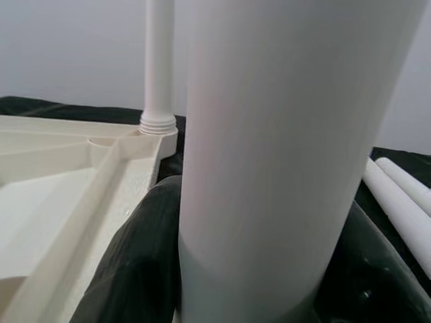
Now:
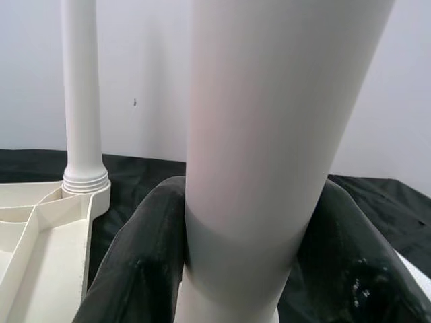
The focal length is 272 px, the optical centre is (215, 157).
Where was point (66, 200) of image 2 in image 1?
[141, 139]
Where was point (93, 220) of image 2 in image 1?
[161, 159]
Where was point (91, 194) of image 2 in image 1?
[160, 136]
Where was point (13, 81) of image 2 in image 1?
[108, 47]
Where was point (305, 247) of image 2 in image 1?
on the gripper
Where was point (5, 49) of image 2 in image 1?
[104, 20]
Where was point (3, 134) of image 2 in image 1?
[99, 92]
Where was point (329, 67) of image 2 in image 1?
out of view
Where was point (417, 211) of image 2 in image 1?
out of view
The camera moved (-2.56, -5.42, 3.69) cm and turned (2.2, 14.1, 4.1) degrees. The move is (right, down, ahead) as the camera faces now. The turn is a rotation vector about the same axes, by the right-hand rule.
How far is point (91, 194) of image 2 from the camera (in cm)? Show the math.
Same point in image 1: (160, 136)
Lens distortion: small
Corrected for the turn = (160, 136) rotated by (-2.2, -14.1, -4.1) degrees = (84, 152)
Parallax in y = 152 - 194 = -42 px
Pixels from centre = 152 - 157 = -5 px
Depth = (focal length * move down - pixels from centre * move ahead) / parallax = (272 * (-5.42) - (-5) * 3.69) / (-42) = (-1474.24 - (-18.45)) / (-42) = -1455.79 / (-42) = 34.7 cm
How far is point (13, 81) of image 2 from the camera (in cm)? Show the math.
Same point in image 1: (108, 47)
Lens distortion: small
Corrected for the turn = (108, 47) rotated by (-2.2, -14.1, -4.1) degrees = (14, 55)
Parallax in y = 55 - 81 = -26 px
Pixels from centre = 55 - 157 = -102 px
Depth = (focal length * move down - pixels from centre * move ahead) / parallax = (272 * (-5.42) - (-102) * 3.69) / (-26) = (-1474.24 - (-376.38)) / (-26) = -1097.86 / (-26) = 42.2 cm
